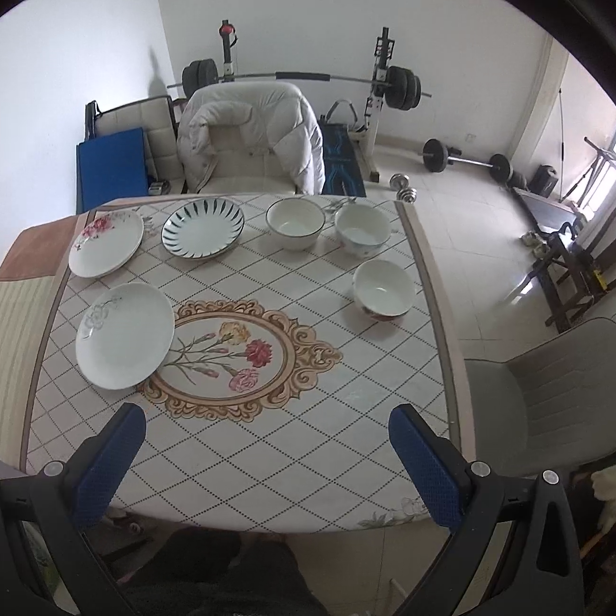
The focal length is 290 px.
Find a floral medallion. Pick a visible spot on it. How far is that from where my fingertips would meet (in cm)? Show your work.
Where the fingertips would meet: at (269, 402), depth ≈ 12.9 cm
Floral medallion: at (236, 360), depth ≈ 47.0 cm
Forward = object depth − fingertip depth = 47.0 − 12.9 = 34.1 cm
Right of the fingertips ≈ -5.1 cm
Down from the fingertips ≈ 2.6 cm
Distance = √(forward² + right² + down²) = √(34.1² + (-5.1)² + 2.6²) = 34.6 cm
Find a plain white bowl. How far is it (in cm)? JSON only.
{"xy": [294, 221], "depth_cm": 57.9}
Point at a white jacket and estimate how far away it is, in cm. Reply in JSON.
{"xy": [273, 116], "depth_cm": 88.9}
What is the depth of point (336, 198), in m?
0.639
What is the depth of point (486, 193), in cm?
175.7
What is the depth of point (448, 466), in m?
0.072
